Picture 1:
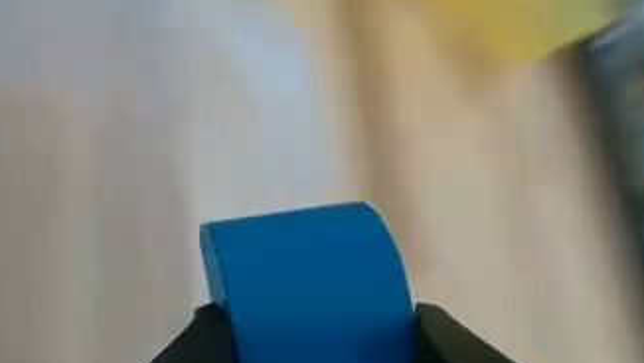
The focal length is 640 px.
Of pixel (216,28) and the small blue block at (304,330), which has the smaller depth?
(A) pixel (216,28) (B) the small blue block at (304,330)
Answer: B
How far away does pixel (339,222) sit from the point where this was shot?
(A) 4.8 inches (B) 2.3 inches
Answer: A
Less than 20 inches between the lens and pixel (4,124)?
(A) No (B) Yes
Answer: B
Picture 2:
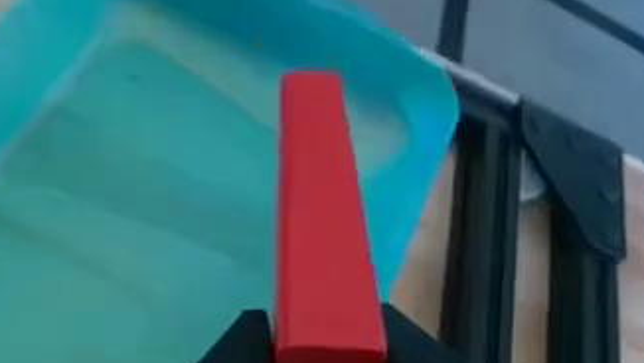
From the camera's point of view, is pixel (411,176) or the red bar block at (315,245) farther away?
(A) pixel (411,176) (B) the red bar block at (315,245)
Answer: A
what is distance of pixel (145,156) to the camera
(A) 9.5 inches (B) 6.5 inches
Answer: A
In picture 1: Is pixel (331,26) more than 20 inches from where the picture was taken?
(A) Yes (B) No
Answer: B
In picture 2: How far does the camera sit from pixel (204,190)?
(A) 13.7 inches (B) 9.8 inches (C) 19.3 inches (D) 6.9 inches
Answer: B
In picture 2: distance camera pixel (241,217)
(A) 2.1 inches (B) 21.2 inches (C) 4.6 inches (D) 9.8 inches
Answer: D
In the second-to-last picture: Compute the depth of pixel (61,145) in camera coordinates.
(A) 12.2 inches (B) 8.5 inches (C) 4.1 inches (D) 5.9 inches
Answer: B
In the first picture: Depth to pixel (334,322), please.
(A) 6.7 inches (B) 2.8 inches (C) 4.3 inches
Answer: C
